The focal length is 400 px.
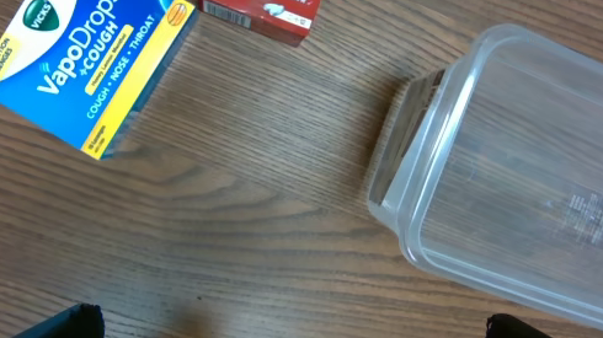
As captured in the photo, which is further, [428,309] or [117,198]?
[428,309]

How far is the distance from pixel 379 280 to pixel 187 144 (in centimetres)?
17.8

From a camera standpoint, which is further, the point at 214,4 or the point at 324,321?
the point at 324,321

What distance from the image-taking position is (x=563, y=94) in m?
0.323

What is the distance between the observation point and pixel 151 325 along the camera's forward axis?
0.282 metres

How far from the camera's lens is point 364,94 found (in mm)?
295

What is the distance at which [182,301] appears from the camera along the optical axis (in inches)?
11.20

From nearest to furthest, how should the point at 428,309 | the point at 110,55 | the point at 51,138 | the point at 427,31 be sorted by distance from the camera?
the point at 110,55
the point at 51,138
the point at 427,31
the point at 428,309

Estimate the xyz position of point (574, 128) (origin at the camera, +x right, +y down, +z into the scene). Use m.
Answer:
(0.220, -0.033, 0.327)

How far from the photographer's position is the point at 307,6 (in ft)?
0.830

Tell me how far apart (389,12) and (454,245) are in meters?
0.184

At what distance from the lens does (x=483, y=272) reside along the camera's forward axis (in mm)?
325

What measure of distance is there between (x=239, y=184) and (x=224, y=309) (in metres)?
0.093

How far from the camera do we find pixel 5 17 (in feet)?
0.818

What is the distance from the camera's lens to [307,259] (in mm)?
298

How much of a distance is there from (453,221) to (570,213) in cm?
10.6

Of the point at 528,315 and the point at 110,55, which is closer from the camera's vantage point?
the point at 110,55

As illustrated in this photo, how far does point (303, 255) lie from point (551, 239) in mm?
211

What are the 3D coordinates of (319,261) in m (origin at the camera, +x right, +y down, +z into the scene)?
(0.013, 0.070, 0.300)

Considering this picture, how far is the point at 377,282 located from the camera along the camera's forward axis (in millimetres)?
310

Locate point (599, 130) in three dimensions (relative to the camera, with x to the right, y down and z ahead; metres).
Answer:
(0.244, -0.031, 0.332)

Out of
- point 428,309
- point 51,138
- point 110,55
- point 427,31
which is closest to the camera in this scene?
point 110,55

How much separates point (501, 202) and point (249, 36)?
23.3cm
